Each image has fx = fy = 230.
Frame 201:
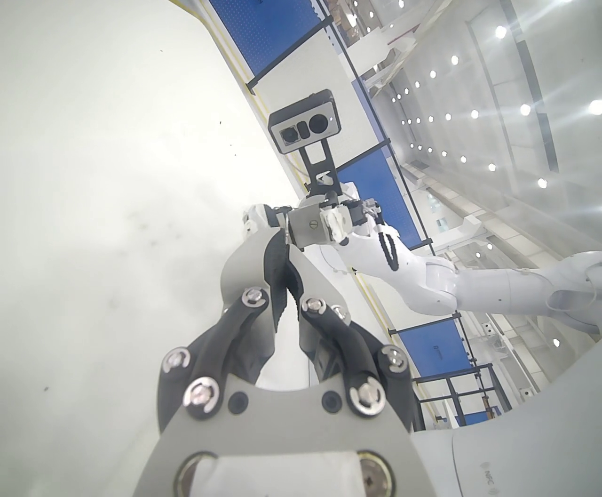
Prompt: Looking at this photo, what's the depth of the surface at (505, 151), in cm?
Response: 491.8 cm

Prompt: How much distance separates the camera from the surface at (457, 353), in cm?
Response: 332.0 cm

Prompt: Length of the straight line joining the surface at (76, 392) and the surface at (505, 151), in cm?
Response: 740.7 cm

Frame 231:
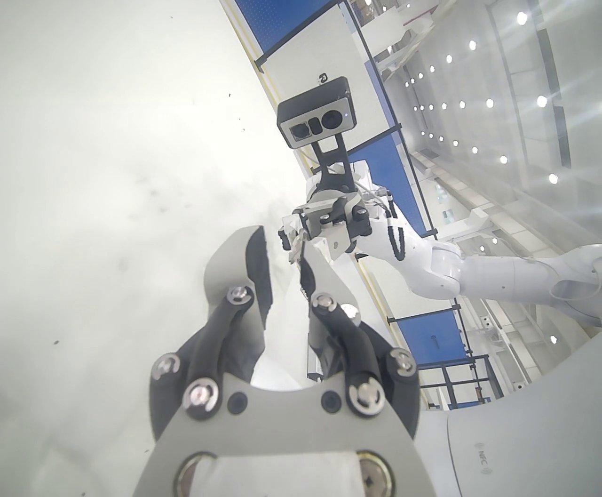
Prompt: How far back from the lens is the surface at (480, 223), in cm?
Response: 578.9 cm

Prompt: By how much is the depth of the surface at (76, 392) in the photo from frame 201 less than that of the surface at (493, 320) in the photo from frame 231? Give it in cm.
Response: 461.5 cm

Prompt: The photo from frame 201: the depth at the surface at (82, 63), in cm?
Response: 20.1 cm

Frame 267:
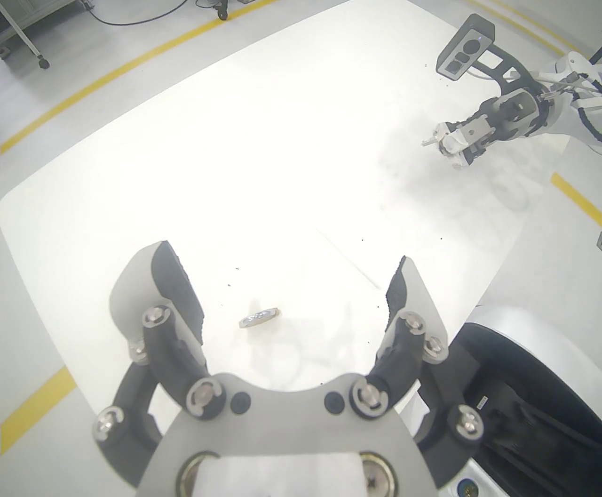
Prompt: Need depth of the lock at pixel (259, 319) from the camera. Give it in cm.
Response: 24.4 cm

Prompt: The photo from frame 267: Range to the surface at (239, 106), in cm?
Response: 37.6 cm

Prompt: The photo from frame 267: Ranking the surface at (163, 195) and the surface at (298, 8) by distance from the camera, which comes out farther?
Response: the surface at (298, 8)

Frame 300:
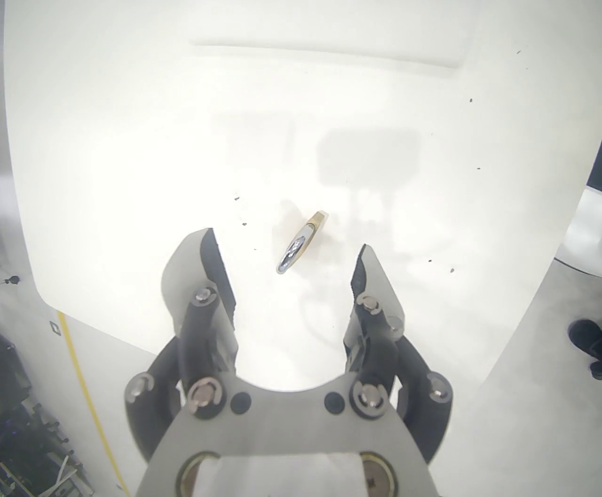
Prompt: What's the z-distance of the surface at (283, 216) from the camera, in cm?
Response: 19.0 cm

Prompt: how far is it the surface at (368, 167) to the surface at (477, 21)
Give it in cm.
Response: 11.0 cm

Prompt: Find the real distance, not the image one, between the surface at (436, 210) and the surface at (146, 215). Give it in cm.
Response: 26.2 cm

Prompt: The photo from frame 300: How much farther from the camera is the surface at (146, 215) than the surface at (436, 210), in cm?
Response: 6.4 cm

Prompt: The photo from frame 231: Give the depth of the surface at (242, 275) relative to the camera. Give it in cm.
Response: 9.2 cm

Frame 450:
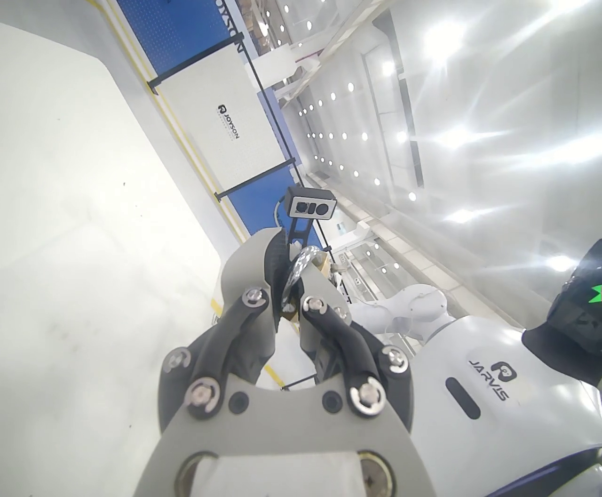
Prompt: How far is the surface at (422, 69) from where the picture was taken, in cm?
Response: 402.6 cm

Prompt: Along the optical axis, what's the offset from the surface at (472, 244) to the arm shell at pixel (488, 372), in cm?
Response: -443.6 cm

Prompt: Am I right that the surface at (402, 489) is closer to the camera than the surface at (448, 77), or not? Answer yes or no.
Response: yes

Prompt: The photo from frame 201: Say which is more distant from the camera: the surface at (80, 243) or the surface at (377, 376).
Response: the surface at (80, 243)

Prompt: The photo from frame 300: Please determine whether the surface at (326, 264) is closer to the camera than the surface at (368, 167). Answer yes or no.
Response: no

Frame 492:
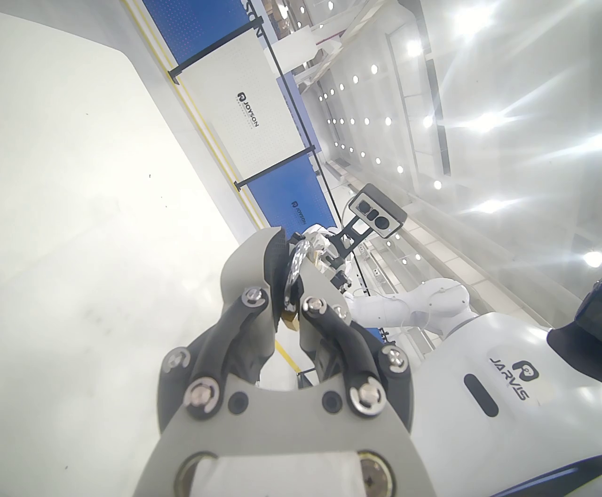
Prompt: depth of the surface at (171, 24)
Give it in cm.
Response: 203.4 cm

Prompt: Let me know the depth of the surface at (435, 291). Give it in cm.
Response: 52.4 cm

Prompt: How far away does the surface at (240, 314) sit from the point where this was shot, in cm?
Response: 8.7 cm

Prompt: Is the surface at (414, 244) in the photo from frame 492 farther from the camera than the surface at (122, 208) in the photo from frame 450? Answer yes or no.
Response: yes

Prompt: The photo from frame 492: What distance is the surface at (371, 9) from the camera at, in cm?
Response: 469.5 cm

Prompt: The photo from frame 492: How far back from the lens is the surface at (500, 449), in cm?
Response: 29.3 cm

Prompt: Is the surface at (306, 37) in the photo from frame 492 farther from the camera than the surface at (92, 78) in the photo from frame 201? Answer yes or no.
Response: yes

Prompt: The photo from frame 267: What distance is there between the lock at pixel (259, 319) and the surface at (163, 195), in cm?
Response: 22.4 cm

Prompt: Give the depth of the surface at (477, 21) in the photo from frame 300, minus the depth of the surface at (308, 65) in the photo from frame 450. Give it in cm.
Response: -640.1 cm

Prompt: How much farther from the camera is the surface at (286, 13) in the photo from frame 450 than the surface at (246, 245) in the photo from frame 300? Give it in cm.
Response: 567.7 cm

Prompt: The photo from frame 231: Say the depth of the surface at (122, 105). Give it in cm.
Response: 20.0 cm

